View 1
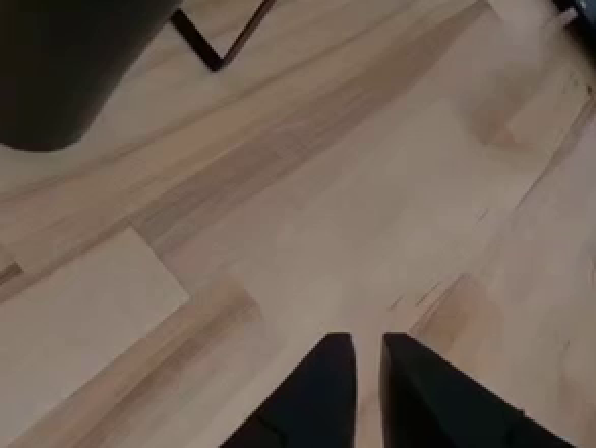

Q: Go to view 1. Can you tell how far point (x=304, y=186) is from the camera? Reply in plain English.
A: Looking through the camera, point (x=304, y=186) is about 35.7 cm away.
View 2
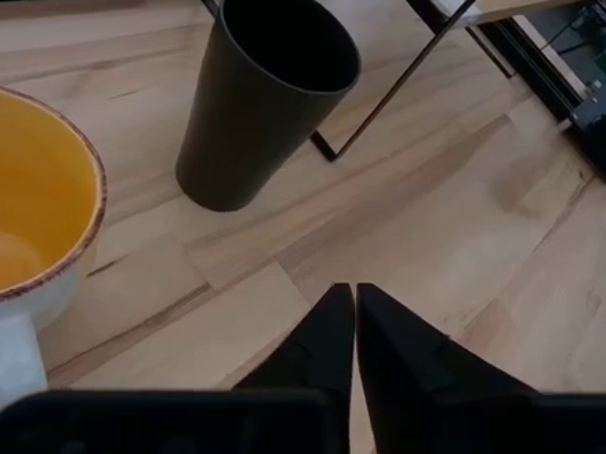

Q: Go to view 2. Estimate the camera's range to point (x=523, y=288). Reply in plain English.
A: Point (x=523, y=288) has a depth from the camera of 40.9 cm.
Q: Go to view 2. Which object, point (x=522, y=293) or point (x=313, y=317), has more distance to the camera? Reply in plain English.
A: Of point (x=522, y=293) and point (x=313, y=317), the one with the larger depth is point (x=522, y=293).
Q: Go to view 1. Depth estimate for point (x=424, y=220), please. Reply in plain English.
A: Relative to the camera, point (x=424, y=220) sits at a depth of 39.8 cm.
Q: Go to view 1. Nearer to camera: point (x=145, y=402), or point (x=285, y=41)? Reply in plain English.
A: Between point (x=285, y=41) and point (x=145, y=402), the nearer to the camera turns out to be point (x=145, y=402).
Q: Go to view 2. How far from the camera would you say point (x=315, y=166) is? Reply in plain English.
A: The depth at point (x=315, y=166) is 36.2 cm.
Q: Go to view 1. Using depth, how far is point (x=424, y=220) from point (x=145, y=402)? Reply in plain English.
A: The distance of point (x=424, y=220) from point (x=145, y=402) is about 20.9 cm.
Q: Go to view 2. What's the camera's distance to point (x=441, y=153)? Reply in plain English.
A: The estimated depth of point (x=441, y=153) from the camera is 45.1 cm.
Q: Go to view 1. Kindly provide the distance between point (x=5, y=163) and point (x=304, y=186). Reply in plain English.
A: The vector from point (x=5, y=163) to point (x=304, y=186) has a length of 14.9 cm.
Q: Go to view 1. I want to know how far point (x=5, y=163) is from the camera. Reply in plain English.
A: Point (x=5, y=163) appears at a camera distance of 27.0 cm.
